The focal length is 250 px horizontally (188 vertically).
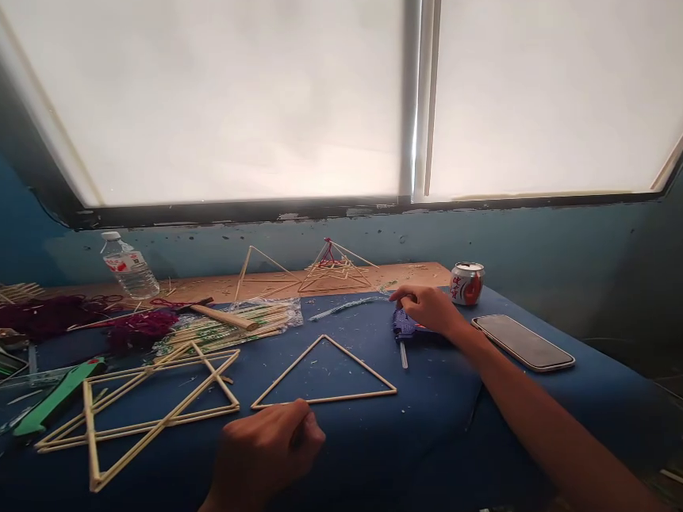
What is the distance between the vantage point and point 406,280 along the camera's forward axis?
2.263ft

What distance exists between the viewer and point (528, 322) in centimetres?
43.2

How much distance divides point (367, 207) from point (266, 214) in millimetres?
313

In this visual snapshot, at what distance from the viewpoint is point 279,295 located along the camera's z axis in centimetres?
63.2

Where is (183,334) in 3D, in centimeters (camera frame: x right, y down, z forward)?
(-28.7, 18.9, 47.5)

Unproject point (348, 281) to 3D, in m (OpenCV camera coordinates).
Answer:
(0.020, 0.094, 0.684)

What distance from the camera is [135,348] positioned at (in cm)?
46.4

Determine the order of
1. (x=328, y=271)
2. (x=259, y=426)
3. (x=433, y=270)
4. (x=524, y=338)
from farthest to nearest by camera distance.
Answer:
(x=433, y=270) → (x=328, y=271) → (x=524, y=338) → (x=259, y=426)

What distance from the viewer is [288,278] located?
2.589ft

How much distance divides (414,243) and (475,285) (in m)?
0.399

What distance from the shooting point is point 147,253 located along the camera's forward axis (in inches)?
33.13

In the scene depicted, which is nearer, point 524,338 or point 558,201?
point 524,338

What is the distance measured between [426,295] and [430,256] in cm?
57.2

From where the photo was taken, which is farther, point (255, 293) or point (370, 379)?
point (255, 293)

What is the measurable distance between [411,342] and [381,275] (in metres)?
0.350

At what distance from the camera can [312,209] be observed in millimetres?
792

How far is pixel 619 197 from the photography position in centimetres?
83.7

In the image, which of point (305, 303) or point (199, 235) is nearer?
point (305, 303)

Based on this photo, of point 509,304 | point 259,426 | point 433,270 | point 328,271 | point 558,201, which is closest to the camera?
point 259,426

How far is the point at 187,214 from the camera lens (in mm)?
789

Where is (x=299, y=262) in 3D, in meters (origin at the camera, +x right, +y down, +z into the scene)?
(-0.144, 0.028, 0.885)

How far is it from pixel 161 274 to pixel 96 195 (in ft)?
1.106

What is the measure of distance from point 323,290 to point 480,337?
39.2cm
